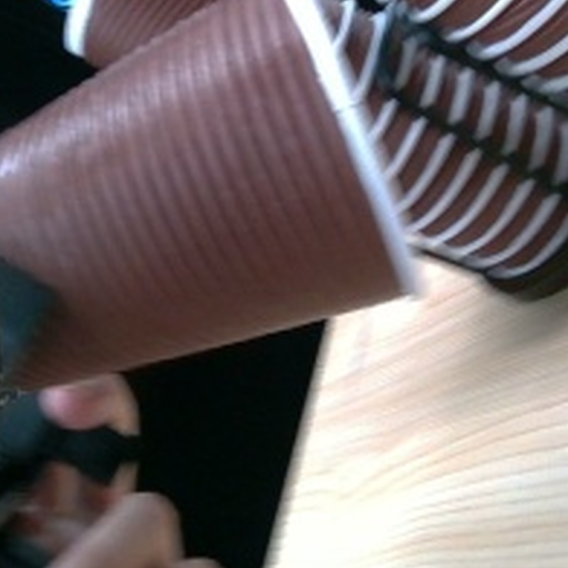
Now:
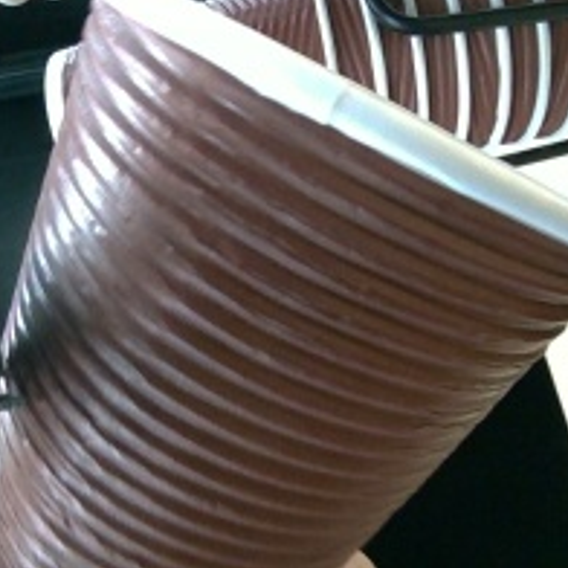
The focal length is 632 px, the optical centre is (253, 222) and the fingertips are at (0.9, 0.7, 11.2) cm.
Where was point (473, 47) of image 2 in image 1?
[422, 137]
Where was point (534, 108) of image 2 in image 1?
[433, 207]
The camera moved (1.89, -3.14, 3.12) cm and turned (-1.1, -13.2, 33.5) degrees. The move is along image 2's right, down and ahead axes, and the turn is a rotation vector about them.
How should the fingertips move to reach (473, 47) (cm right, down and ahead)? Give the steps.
Match in image 1: (422, 137)
Lens distortion: small
Corrected for the turn = (422, 137) rotated by (1.1, 13.2, -33.5) degrees = (495, -12)
Parallax in y = -12 − 47 = -59 px
Pixels from centre = -12 − 222 = -234 px
Depth = (focal length × move down − pixels from centre × move ahead) ÷ parallax = (632 × (-3.14) − (-234) × 3.12) ÷ (-59) = (-1984.48 − (-730.08)) ÷ (-59) = -1254.4 ÷ (-59) = 21.3 cm
Right of the camera = (x − centre x) × depth ÷ focal length = (473 − 253) × 21.3 ÷ 632 = 7.4 cm
Down from the camera = (y − centre y) × depth ÷ focal length = (47 − 222) × 21.3 ÷ 632 = -5.9 cm
From the fingertips = (right, down, depth) − fingertips = (7.4, -5.9, 21.3) − (0.9, 0.7, 11.2) = (6.5, -6.6, 10.1) cm
If I closed now, would that point be between the fingertips? no
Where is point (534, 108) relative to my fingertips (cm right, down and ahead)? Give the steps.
Match in image 1: (433, 207)
Lens distortion: small
Corrected for the turn = (433, 207) rotated by (1.1, 13.2, -33.5) degrees = (549, 43)
Parallax in y = 43 − 108 = -65 px
Pixels from centre = 43 − 222 = -179 px
Depth = (focal length × move down − pixels from centre × move ahead) ÷ parallax = (632 × (-3.14) − (-179) × 3.12) ÷ (-65) = (-1984.48 − (-558.48)) ÷ (-65) = -1426 ÷ (-65) = 21.9 cm
Right of the camera = (x − centre x) × depth ÷ focal length = (534 − 253) × 21.9 ÷ 632 = 9.7 cm
Down from the camera = (y − centre y) × depth ÷ focal length = (108 − 222) × 21.9 ÷ 632 = -4.0 cm
From the fingertips = (right, down, depth) − fingertips = (9.7, -4.0, 21.9) − (0.9, 0.7, 11.2) = (8.8, -4.7, 10.7) cm
If I closed now, would that point be between the fingertips? no
